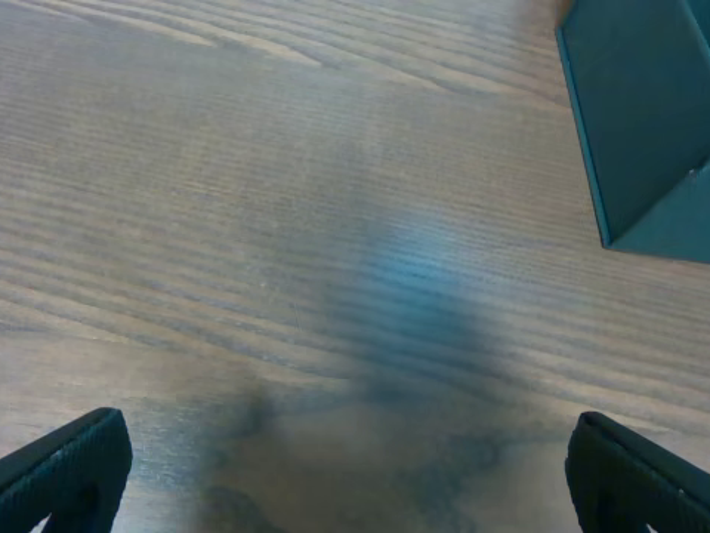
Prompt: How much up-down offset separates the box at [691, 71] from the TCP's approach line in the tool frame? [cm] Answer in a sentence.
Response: Measured in the wrist cam image, the box's vertical distance from the end effector's aim line is 6 cm up.

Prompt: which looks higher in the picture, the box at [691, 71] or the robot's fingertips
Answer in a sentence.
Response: The box at [691, 71] is higher in the picture.

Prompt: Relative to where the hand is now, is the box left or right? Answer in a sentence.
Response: To grasp the box, the jaws have to slide right.

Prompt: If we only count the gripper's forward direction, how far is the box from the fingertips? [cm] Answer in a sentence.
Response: Along where the gripper points, the separation between its tips and the box is 14 cm.

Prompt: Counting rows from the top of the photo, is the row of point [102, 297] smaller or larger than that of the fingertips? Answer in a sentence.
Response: The row number is smaller for point [102, 297].

